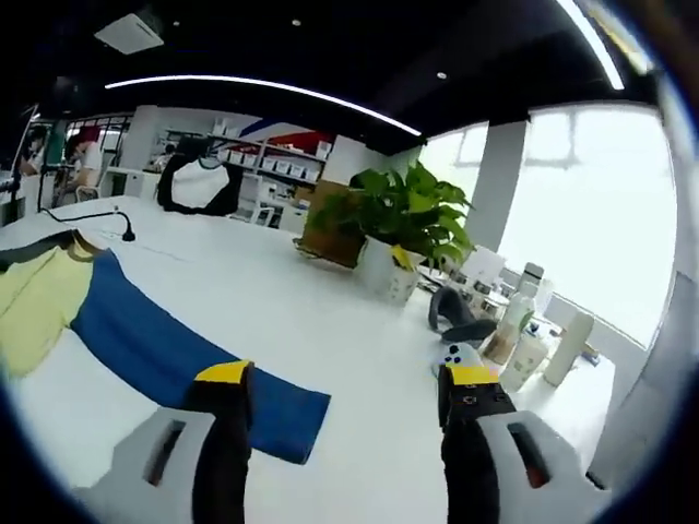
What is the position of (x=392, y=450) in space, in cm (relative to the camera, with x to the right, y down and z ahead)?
(4.2, 17.6, 15.7)

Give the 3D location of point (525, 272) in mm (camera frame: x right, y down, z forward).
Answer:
(474, 30, 478)

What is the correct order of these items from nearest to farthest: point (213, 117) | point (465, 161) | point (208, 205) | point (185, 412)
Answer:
point (185, 412)
point (208, 205)
point (465, 161)
point (213, 117)

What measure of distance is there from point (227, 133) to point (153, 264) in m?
5.433

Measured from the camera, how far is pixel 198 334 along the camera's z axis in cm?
22.3

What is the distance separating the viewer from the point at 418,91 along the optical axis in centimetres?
234.3

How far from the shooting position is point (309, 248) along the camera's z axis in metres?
0.771

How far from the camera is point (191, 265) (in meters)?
0.387

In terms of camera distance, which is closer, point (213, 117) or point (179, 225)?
point (179, 225)

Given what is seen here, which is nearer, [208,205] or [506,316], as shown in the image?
[506,316]

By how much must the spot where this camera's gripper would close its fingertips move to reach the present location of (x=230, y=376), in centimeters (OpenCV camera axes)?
(-6.4, -0.3, -4.3)

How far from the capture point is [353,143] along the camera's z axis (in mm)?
4881

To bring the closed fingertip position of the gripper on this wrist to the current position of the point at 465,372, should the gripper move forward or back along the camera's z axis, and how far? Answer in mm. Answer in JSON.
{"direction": "back", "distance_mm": 39}

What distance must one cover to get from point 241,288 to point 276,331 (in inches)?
5.19

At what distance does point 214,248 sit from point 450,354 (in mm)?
571

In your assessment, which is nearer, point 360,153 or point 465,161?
point 465,161

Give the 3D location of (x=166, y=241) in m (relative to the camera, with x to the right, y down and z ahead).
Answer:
(-0.452, -0.048, 0.443)

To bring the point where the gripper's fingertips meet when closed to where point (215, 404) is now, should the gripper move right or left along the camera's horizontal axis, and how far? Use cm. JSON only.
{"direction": "left", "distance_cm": 6.0}

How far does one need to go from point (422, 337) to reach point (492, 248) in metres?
2.054

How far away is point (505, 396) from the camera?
6.4 cm

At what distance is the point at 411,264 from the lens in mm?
549

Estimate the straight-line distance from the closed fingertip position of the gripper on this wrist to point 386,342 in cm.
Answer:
25.2

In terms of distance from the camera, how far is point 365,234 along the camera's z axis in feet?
2.025

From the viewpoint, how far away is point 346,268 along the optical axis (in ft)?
2.423

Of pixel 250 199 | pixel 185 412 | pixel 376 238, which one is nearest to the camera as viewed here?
pixel 185 412

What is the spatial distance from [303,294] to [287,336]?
0.156 m

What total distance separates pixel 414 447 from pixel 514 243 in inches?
86.98
